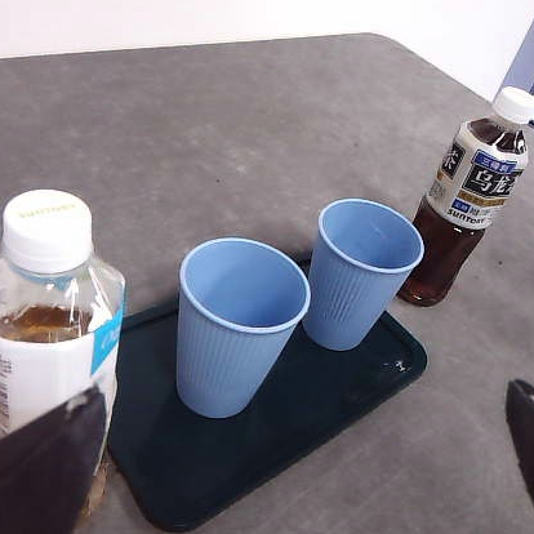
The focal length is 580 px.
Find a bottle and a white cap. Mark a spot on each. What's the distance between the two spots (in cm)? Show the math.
Bottle: at (485, 161), depth ≈ 46.8 cm
White cap: at (47, 223), depth ≈ 21.8 cm
Offset in the image plane ≈ 24.7 cm
Depth offset = 46.8 - 21.8 = 25.0 cm
Total distance = √(offset in the image plane² + depth offset²) = √(24.7² + 25.0²) = 35.1 cm
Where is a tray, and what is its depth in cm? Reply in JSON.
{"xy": [187, 464], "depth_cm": 38.7}
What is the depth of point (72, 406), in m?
0.110
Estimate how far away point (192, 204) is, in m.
0.597
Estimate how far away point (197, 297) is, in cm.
39.4
